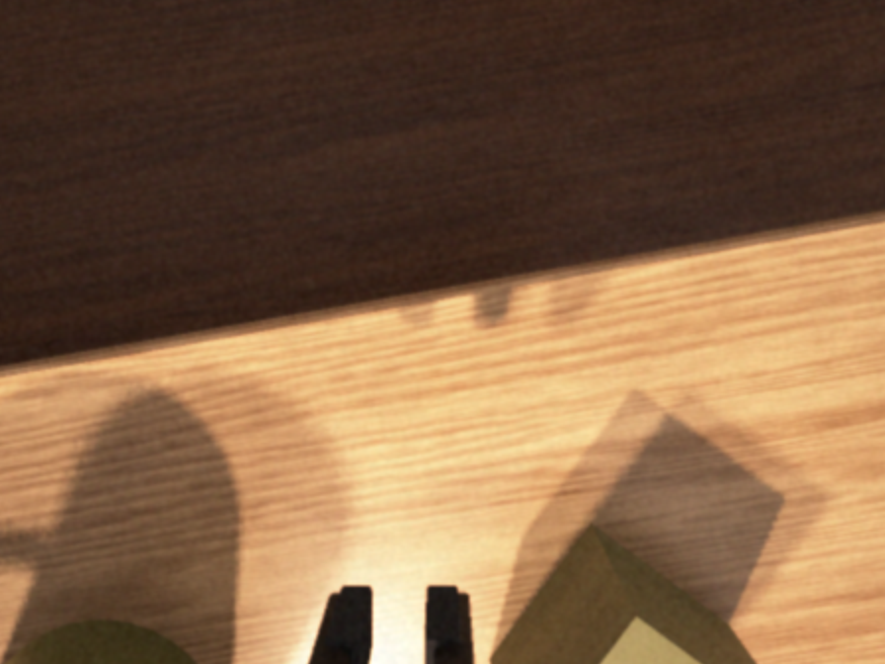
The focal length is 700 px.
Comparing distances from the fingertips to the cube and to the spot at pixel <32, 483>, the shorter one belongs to the cube.
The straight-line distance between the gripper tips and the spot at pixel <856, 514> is 17cm.
